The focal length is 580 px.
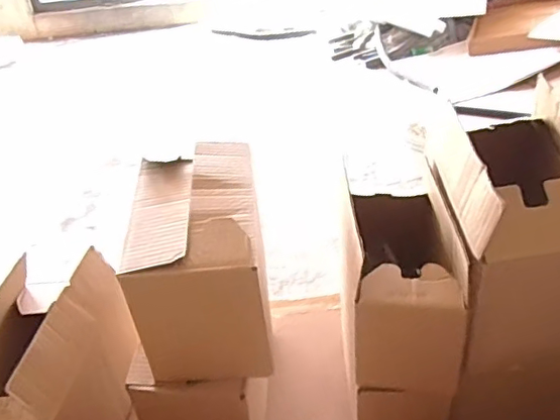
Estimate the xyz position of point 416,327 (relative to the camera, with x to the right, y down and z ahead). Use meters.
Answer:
(0.133, 0.114, 0.566)

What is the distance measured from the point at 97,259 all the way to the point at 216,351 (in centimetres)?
22.5

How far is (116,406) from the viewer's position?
0.74m

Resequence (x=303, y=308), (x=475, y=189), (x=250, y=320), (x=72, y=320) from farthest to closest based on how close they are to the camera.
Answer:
(x=303, y=308), (x=72, y=320), (x=250, y=320), (x=475, y=189)

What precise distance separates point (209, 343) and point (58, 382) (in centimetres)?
18.2

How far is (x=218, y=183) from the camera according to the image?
2.100 feet

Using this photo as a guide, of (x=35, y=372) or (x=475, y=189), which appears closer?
(x=475, y=189)

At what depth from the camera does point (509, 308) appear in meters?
0.74

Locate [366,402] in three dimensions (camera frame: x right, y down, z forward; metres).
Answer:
(0.097, 0.215, 0.649)

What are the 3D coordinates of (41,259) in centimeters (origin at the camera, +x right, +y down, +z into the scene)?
(-99.9, 21.0, 244.0)

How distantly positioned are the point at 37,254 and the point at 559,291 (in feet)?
7.41

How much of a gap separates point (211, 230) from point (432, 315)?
0.23 m

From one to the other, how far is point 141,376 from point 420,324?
0.31 meters

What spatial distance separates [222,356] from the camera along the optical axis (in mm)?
609

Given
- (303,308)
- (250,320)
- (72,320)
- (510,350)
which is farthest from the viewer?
(303,308)

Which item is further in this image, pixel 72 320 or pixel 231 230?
pixel 72 320

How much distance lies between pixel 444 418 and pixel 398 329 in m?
0.17

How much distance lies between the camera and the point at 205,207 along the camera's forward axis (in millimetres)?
611

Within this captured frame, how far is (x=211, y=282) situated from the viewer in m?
0.55

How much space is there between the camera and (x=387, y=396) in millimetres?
644

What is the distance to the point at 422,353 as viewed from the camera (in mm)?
586

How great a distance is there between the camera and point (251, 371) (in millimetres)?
618

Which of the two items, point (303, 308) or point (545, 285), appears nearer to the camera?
point (545, 285)
